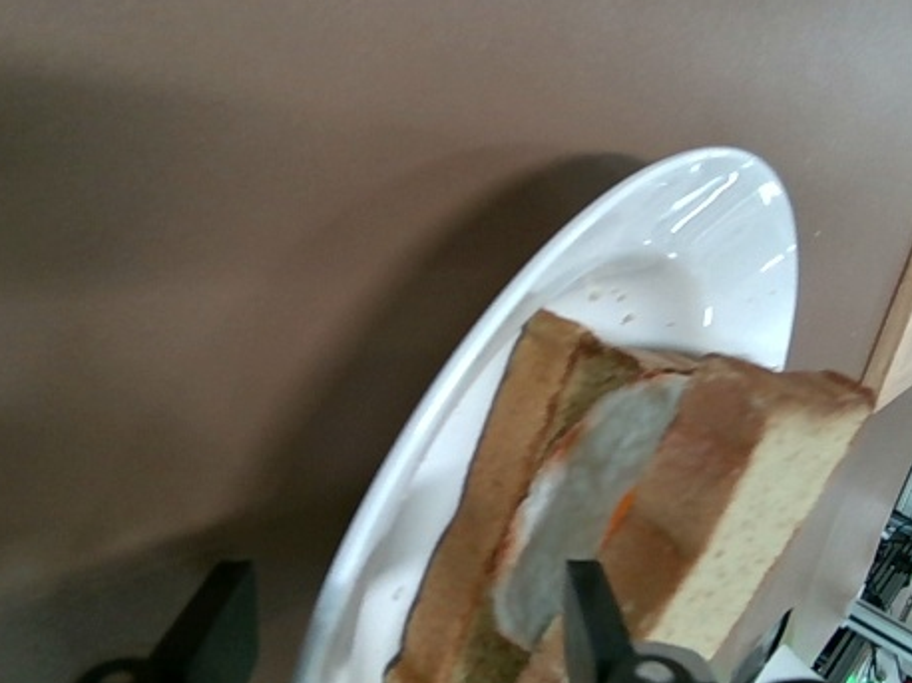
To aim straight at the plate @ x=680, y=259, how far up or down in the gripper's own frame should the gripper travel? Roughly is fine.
7cm up.
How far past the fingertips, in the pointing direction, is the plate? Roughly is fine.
6cm along the approach axis.
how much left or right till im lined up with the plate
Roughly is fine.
Roughly 7cm right.
